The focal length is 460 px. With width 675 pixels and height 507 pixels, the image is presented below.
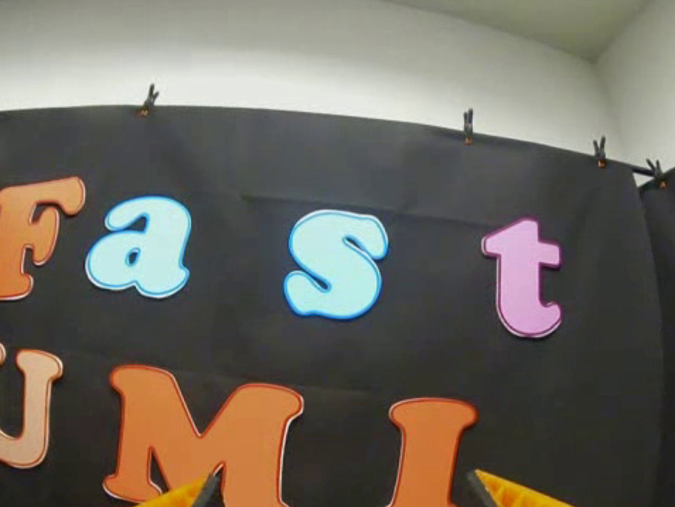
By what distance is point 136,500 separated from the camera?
2.071 feet

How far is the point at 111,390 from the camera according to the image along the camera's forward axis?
27.98 inches

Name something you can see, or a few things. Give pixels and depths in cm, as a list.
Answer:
- white room wall (242, 44): 180.2 cm

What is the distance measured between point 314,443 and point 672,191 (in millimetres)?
1082

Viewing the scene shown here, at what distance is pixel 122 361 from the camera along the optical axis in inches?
28.84

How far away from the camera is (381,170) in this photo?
93.7cm

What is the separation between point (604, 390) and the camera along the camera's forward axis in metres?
0.753

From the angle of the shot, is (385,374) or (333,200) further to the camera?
(333,200)

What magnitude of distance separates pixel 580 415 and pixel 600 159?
0.739 meters

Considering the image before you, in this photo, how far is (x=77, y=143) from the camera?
37.39 inches

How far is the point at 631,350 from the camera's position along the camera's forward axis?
796 millimetres

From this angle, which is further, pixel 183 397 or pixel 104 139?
pixel 104 139

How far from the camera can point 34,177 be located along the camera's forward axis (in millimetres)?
904

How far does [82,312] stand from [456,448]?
0.727m

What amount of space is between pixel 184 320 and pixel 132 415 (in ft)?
0.701

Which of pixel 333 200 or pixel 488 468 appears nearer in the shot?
pixel 488 468

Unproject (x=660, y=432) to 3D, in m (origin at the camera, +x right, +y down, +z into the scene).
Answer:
(0.672, 0.409, 0.720)

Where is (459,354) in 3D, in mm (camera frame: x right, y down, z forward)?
(211, 198, 763)
